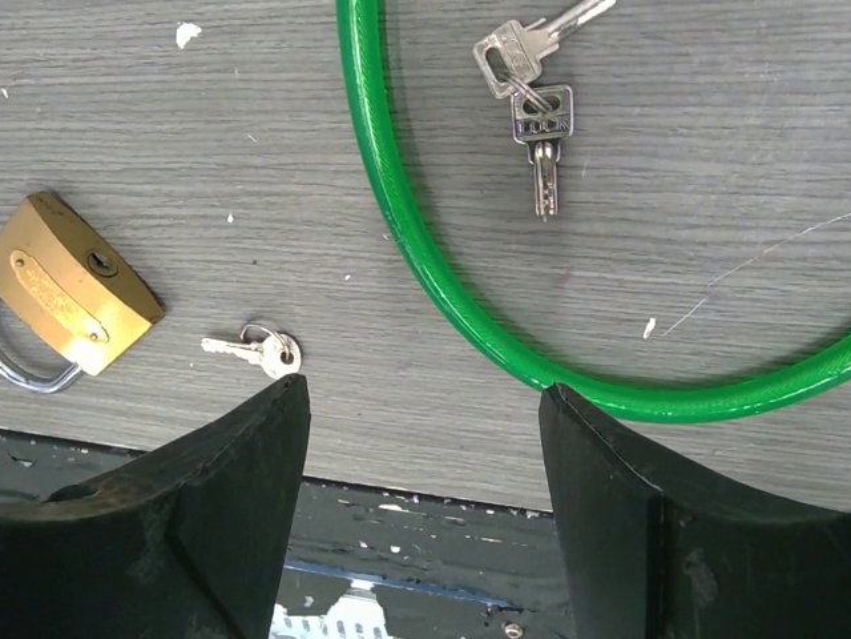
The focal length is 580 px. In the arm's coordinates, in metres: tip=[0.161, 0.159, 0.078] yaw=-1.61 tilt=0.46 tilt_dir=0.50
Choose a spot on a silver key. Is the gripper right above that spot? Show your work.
Silver key: at (520, 43)
Where the gripper would land: (469, 291)
Offset right in the image ~ 0.012 m
Offset up in the image ~ 0.079 m
Image right, in the arm's axes = (cos(yaw), sin(yaw)) = (cos(-1.61), sin(-1.61)) = (-0.039, -0.999)
Image up, in the arm's axes = (-sin(yaw), cos(yaw)) = (0.999, -0.039)
Move = offset right * image right + offset up * image up = 0.012 * (-0.039, -0.999) + 0.079 * (0.999, -0.039) = (0.078, -0.015) m
New position = tip + move = (0.161, 0.159) + (0.078, -0.015) = (0.239, 0.144) m
Length of the move = sqrt(0.078**2 + (-0.015)**2) = 0.079 m
Lined up (within 0.02 m)? 0.079 >= 0.02, so no
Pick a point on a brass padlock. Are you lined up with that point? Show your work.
Brass padlock: at (57, 273)
Where the gripper would land: (469, 291)
Offset right in the image ~ -0.162 m
Offset up in the image ~ -0.005 m (measured in the arm's xy plane; from this camera angle, the point appears above the landing spot)
Image right, in the arm's axes = (cos(yaw), sin(yaw)) = (cos(-1.61), sin(-1.61)) = (-0.039, -0.999)
Image up, in the arm's axes = (-sin(yaw), cos(yaw)) = (0.999, -0.039)
Move = offset right * image right + offset up * image up = -0.162 * (-0.039, -0.999) + (-0.005) * (0.999, -0.039) = (0.001, 0.162) m
New position = tip + move = (0.161, 0.159) + (0.001, 0.162) = (0.162, 0.321) m
Length of the move = sqrt(0.001**2 + 0.162**2) = 0.162 m
Lined up (within 0.02 m)? 0.162 >= 0.02, so no
